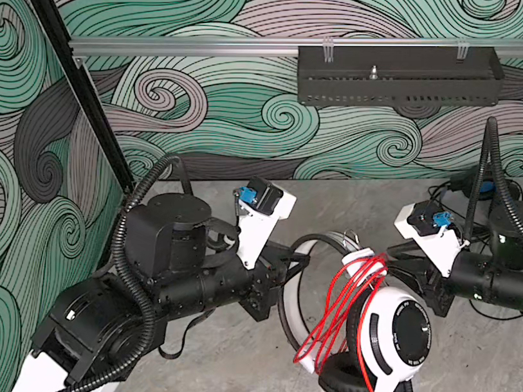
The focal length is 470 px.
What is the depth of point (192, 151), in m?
1.198
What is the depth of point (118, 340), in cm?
38.2
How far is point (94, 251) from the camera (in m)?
1.117
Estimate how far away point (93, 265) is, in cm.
112.0
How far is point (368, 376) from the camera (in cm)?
46.0
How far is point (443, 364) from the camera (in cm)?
92.4
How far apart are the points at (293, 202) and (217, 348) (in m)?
0.545
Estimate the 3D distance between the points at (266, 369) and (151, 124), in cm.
67.4
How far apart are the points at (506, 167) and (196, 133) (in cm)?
82.6
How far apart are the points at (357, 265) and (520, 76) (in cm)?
79.7
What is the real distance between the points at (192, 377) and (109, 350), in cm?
56.5
